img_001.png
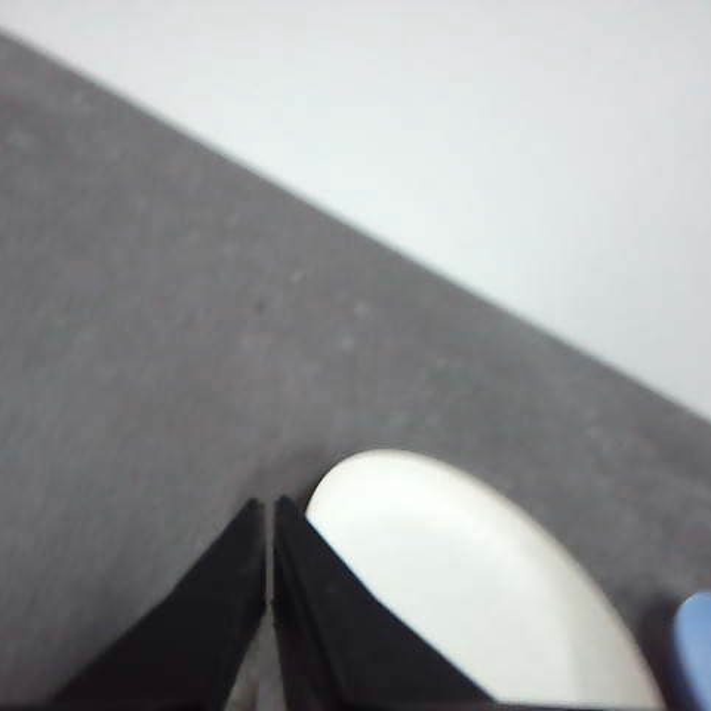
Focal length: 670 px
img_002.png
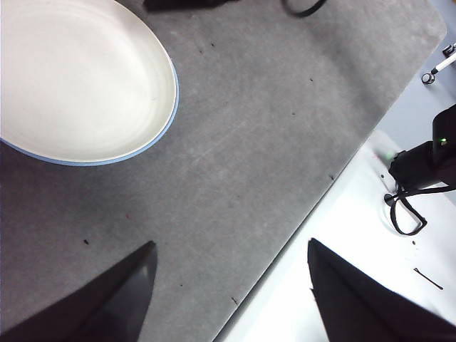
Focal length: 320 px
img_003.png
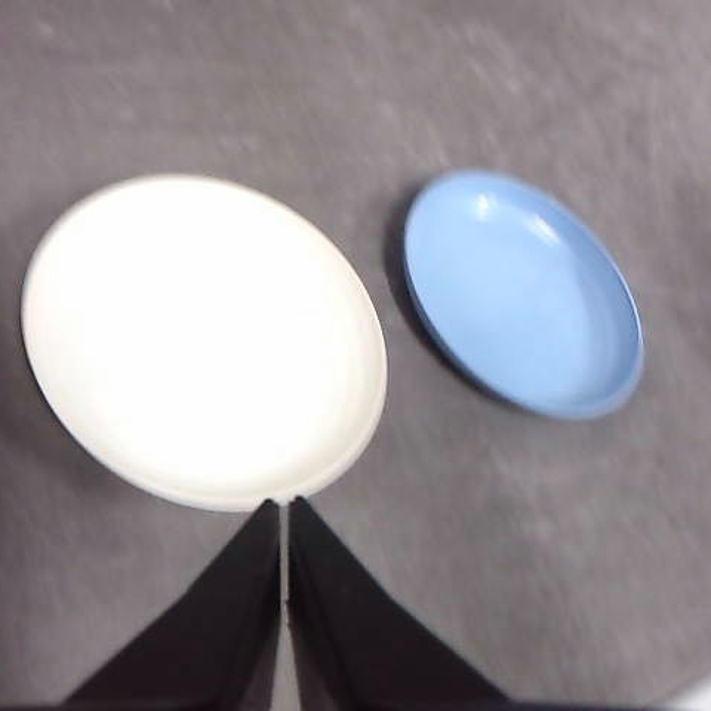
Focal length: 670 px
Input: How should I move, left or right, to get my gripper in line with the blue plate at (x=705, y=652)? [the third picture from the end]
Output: right
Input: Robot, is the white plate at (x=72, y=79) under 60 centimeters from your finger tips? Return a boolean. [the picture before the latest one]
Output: true
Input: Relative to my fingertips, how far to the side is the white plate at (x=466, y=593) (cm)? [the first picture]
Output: right: 10.3 centimeters
